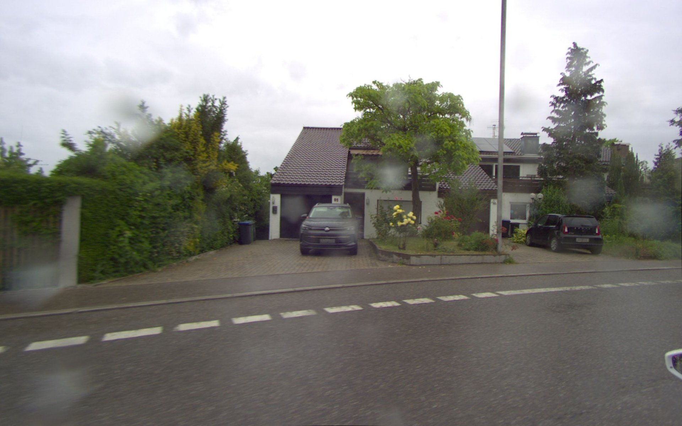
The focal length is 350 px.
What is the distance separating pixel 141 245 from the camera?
7.78 m

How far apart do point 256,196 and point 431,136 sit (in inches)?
348

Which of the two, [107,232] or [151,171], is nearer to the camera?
[107,232]

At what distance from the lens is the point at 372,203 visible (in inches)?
767

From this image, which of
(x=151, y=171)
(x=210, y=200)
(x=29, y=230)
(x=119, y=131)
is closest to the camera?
(x=29, y=230)

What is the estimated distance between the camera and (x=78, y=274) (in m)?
6.48

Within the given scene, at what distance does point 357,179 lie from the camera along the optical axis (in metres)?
19.5

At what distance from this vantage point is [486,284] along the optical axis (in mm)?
7020

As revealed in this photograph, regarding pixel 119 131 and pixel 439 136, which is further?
pixel 439 136

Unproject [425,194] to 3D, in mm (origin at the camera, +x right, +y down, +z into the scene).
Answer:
(4511, -1114, 19378)

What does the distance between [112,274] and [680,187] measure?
28460mm

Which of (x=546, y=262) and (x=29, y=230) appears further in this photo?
(x=546, y=262)

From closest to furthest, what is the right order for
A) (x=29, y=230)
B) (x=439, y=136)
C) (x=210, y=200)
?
(x=29, y=230)
(x=210, y=200)
(x=439, y=136)

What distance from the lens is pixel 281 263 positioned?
8.43 metres

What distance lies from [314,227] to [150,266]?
4.43 metres

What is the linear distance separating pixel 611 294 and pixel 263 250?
9.14m

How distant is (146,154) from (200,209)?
8.77 feet

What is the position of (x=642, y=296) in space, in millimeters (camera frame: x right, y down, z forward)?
(5453, 1412, 6378)

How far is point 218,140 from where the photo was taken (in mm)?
11396

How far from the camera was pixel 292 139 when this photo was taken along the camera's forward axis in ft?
73.5

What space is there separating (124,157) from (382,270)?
23.0 feet

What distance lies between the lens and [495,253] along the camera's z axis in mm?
10334

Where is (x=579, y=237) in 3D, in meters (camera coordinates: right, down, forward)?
(8.80, 0.78, 13.04)
